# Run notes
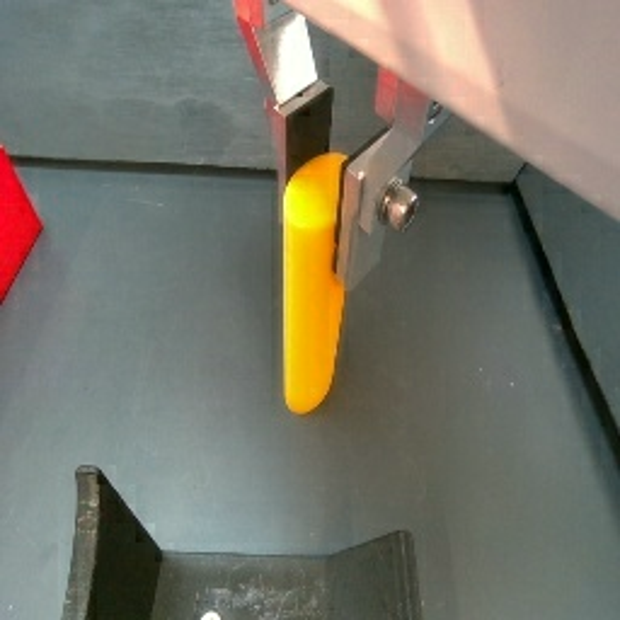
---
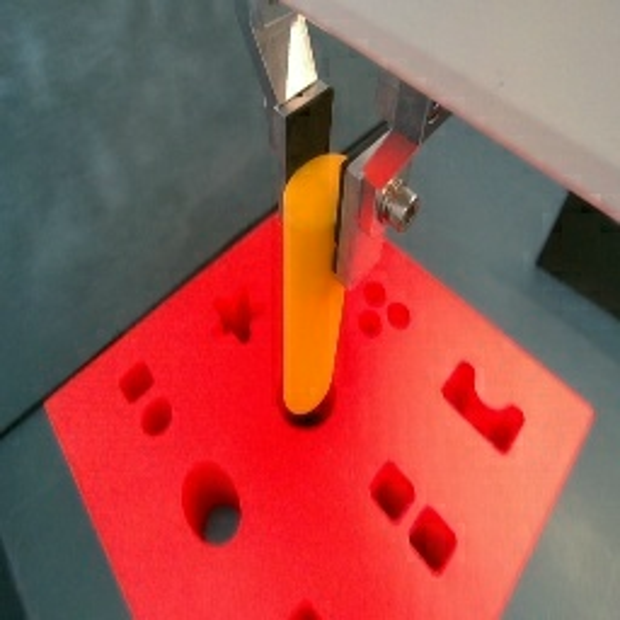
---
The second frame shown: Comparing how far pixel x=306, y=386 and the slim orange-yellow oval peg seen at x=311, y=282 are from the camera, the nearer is the slim orange-yellow oval peg seen at x=311, y=282.
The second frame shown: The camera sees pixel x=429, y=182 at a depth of 39.9 cm.
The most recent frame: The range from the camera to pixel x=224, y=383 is 22.9 cm.
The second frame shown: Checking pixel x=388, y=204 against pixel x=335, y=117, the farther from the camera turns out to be pixel x=335, y=117.
